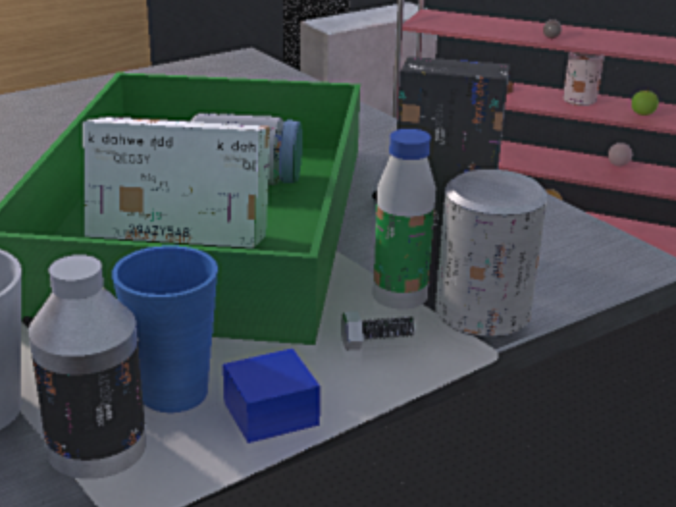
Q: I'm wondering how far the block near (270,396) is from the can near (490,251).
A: I get 20.0 cm.
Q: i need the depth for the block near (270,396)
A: That's 65.0 cm.
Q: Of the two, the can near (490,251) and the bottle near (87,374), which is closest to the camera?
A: Looks like the bottle.
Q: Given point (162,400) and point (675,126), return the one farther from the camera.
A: The more distant is point (675,126).
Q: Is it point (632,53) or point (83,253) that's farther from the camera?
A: Farther: point (632,53)
